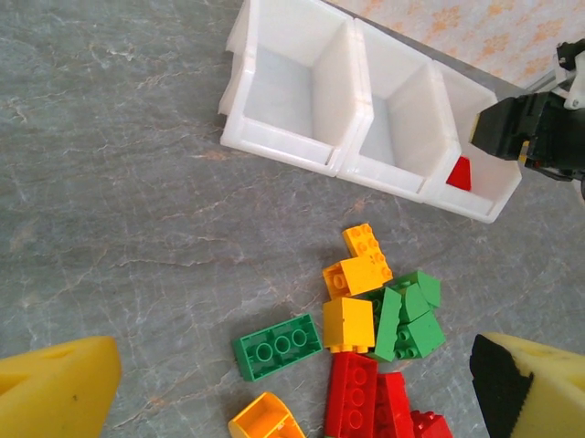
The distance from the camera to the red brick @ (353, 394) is 29.1 cm.
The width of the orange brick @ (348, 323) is 4.2 cm.
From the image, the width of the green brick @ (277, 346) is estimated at 3.3 cm.
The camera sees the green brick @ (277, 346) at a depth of 28.3 cm.
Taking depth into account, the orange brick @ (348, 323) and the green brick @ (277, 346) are 6.2 cm apart.
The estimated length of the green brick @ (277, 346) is 6.7 cm.
